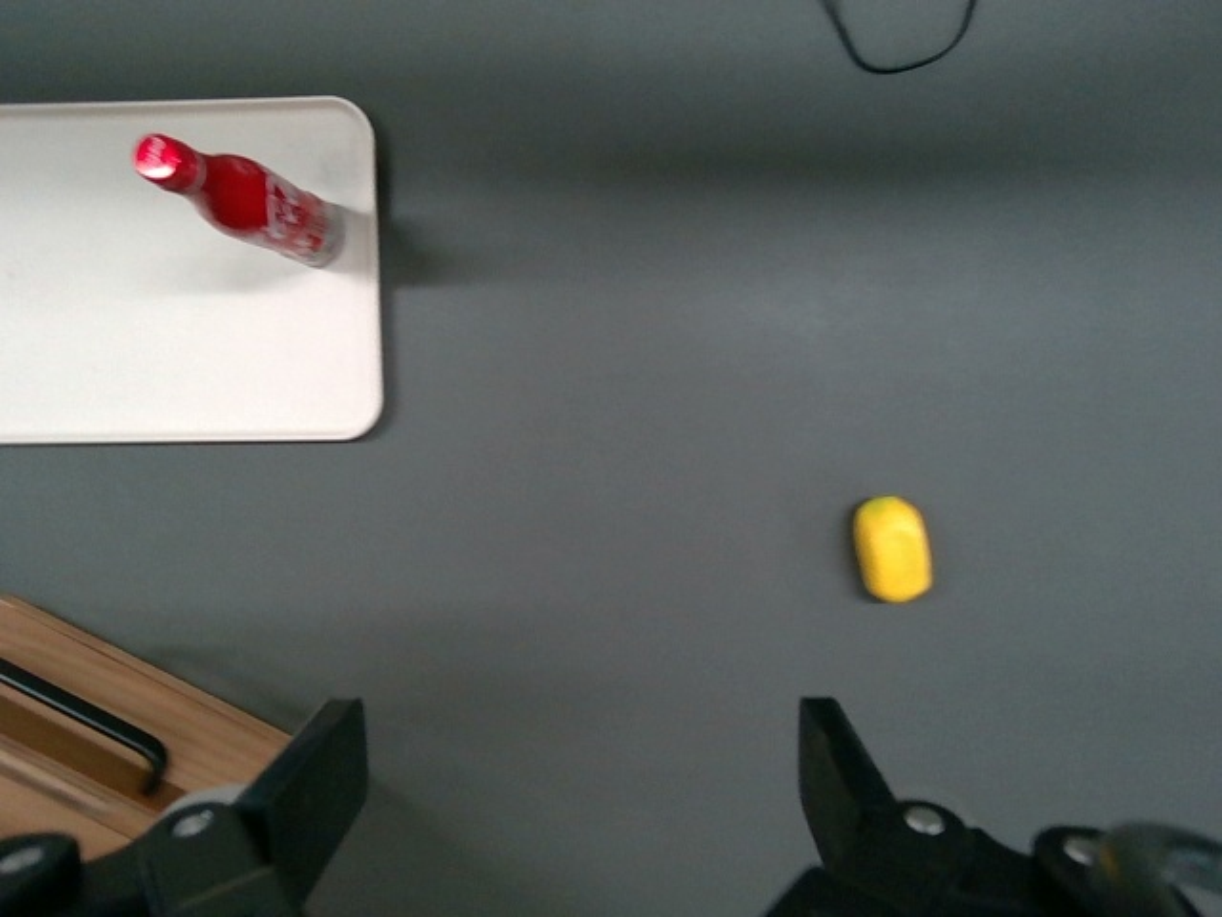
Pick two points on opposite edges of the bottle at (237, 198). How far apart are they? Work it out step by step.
Actual size ≈ 4.7 cm
Edges: (222, 229), (255, 163)
Size in the image = √((255 - 222)² + (229 - 163)²) = 74 px
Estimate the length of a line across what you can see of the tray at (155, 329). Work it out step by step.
Actual size ≈ 27.0 cm
Edges: (187, 101), (191, 439)
Size in the image = √((191 - 187)² + (439 - 101)²) = 338 px
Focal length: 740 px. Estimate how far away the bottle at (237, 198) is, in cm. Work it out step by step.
Depth = focal length · actual size / size in the image = 740 · 4.7 / 74 = 47.0 cm
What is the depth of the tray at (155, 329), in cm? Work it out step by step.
Depth = focal length · actual size / size in the image = 740 · 27.0 / 338 = 59.1 cm
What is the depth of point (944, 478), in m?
0.580
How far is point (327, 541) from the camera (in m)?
0.603
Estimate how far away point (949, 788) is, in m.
0.599
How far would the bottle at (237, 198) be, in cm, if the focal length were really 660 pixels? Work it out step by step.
Depth = focal length · actual size / size in the image = 660 · 4.7 / 74 = 41.9 cm
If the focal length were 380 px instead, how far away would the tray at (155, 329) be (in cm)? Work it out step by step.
Depth = focal length · actual size / size in the image = 380 · 27.0 / 338 = 30.4 cm
